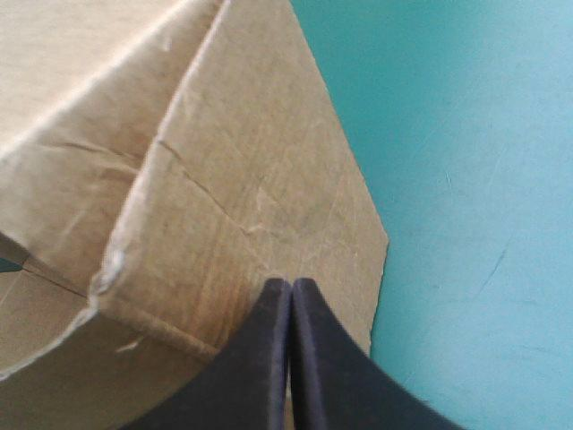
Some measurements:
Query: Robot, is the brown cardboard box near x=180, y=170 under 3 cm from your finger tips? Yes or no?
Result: no
